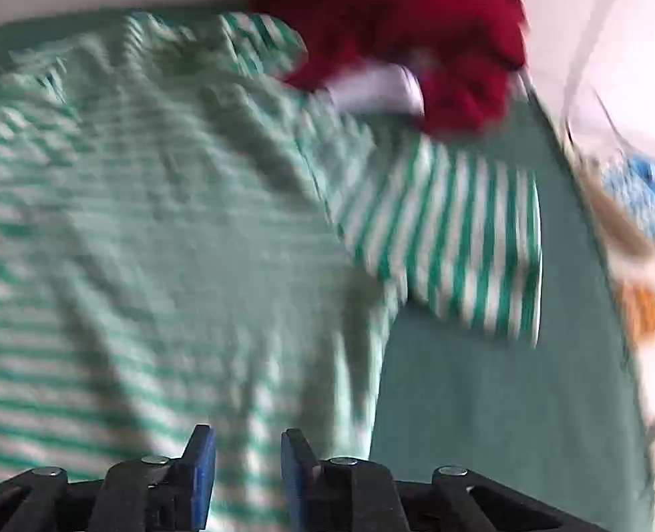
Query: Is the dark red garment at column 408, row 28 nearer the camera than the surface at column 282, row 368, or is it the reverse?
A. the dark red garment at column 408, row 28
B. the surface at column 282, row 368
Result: B. the surface at column 282, row 368
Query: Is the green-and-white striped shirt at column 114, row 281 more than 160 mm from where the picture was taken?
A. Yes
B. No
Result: A. Yes
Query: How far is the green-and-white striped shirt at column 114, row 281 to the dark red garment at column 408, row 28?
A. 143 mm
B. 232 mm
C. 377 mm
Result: C. 377 mm
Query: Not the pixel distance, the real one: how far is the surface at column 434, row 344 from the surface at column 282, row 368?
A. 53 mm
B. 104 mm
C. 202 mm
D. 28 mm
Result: B. 104 mm
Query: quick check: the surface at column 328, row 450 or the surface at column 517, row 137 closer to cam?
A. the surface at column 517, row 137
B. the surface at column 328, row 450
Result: B. the surface at column 328, row 450
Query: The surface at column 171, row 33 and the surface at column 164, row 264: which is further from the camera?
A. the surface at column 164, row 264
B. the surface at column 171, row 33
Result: B. the surface at column 171, row 33
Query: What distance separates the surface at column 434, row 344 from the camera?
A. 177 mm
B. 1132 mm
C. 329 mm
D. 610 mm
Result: C. 329 mm
